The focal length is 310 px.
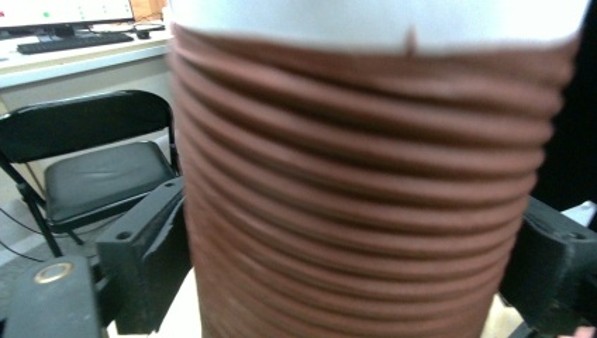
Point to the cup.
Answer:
(359, 190)

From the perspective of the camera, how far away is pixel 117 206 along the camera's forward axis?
1.00 m

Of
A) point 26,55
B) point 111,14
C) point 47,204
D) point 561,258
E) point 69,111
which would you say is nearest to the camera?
point 561,258

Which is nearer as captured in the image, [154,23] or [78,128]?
[78,128]

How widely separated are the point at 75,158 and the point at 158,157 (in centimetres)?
31.6

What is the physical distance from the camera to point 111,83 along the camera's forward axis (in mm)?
1449

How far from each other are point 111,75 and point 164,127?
680mm

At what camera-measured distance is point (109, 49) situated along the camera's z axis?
1385 mm

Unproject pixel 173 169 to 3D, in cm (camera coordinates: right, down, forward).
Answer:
(-48.0, 0.1, 117.4)

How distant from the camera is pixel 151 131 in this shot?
995 millimetres

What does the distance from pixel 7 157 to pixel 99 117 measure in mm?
247

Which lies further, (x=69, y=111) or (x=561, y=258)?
(x=69, y=111)

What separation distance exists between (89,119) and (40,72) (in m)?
0.64

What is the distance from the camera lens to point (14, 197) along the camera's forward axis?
1272mm

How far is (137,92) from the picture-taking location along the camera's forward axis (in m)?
0.84

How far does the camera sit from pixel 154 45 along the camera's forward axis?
60.26 inches

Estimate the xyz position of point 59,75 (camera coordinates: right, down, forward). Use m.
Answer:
(-0.992, -0.390, 1.258)

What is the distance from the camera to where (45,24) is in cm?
146.9
